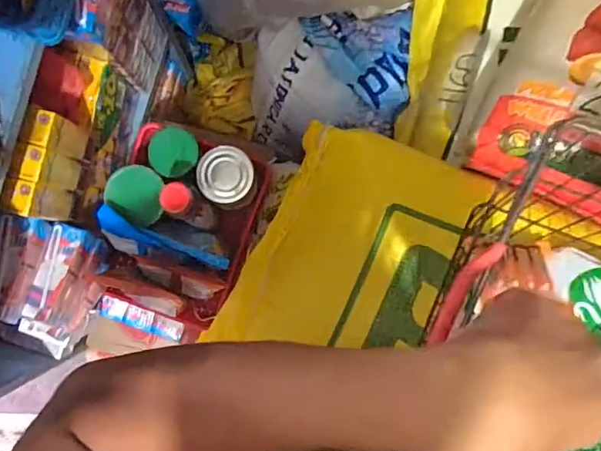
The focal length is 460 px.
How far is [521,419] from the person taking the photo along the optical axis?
8.52 inches

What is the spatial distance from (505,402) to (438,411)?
0.029 metres

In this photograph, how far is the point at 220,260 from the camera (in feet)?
1.904

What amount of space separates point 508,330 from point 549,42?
40.7cm

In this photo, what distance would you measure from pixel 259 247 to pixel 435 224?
0.201 m

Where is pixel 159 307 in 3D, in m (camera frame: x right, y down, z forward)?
(-0.197, 0.114, 0.621)

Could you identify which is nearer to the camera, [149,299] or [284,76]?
[149,299]

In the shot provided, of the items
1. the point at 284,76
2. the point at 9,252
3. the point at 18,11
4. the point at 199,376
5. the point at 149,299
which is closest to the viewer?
the point at 199,376

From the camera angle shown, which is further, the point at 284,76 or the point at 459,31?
the point at 284,76

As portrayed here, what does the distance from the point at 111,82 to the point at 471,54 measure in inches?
18.73

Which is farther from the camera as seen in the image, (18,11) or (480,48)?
(480,48)

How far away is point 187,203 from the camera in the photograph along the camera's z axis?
525 mm

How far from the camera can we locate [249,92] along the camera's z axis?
0.932m

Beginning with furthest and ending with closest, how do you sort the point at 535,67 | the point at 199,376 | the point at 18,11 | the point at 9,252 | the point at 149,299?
the point at 149,299 > the point at 535,67 > the point at 9,252 > the point at 18,11 > the point at 199,376

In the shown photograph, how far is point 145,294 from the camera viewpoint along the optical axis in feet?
2.022

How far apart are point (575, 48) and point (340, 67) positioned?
0.310m

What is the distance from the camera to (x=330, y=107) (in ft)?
2.514

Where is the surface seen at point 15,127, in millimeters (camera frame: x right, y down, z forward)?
(-265, -91, 404)

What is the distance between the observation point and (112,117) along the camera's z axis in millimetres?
639

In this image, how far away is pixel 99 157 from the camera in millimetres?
623

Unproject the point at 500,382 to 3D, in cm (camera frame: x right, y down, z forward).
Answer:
(8.6, 7.0, 21.5)

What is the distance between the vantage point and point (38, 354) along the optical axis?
0.628 meters

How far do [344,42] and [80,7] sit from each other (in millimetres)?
402
